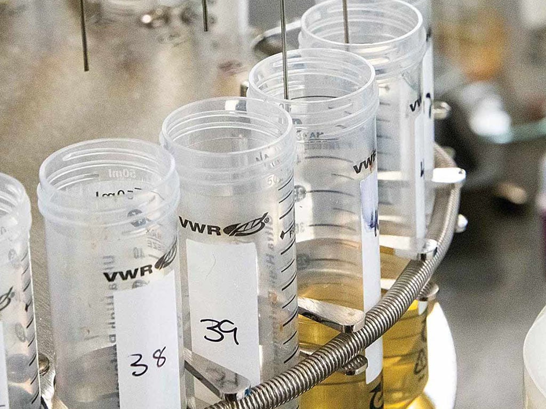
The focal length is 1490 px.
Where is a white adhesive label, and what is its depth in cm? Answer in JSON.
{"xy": [371, 264], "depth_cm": 37.3}
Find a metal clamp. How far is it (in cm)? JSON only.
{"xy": [332, 315], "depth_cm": 36.1}
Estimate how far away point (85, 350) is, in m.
0.333
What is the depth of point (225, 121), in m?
0.357
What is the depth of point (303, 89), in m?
0.381
